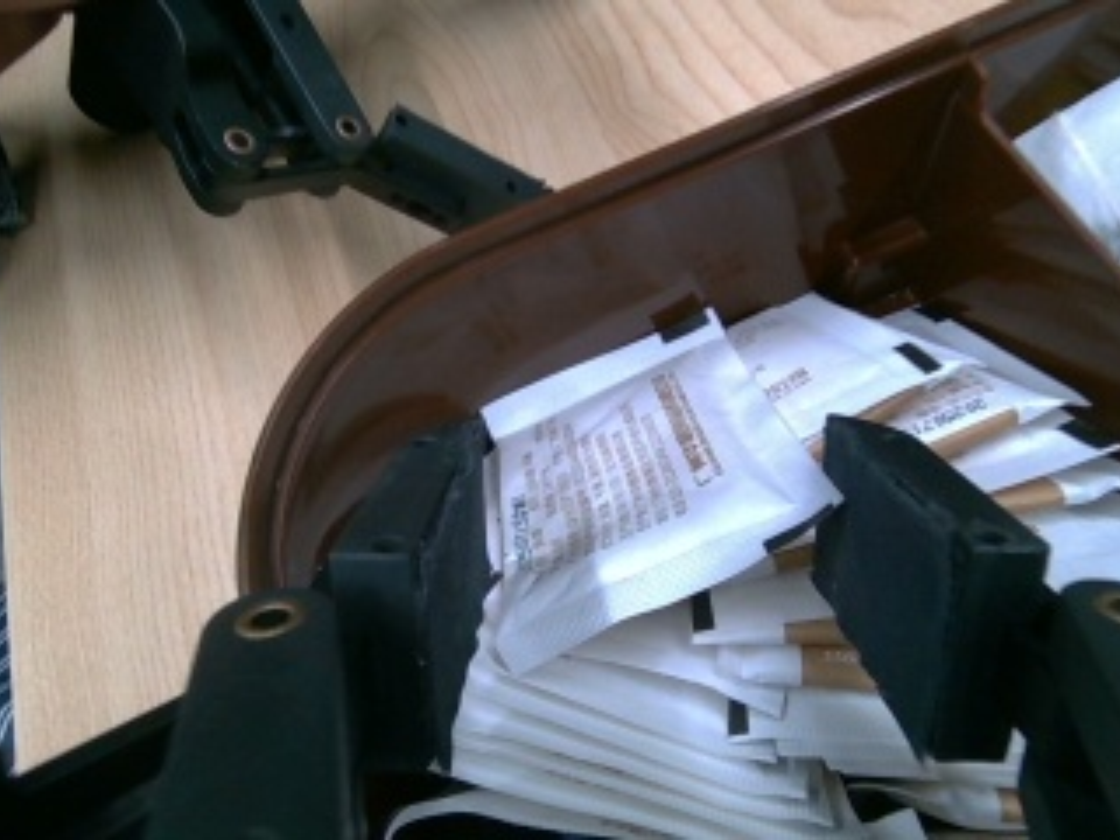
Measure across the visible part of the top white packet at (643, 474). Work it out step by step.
Real span ≈ 4.7 cm
Endpoints: (501, 540), (775, 415)
Span in the image = √((775 - 501)² + (540 - 415)²) = 301 px
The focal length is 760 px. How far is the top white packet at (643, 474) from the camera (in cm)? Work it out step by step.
Depth = focal length × real span / span in the image = 760 × 4.7 / 301 = 11.9 cm
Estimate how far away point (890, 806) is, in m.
0.078
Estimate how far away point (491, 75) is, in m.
0.215
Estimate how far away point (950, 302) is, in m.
0.149
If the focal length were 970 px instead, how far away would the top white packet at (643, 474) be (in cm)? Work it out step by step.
Depth = focal length × real span / span in the image = 970 × 4.7 / 301 = 15.1 cm
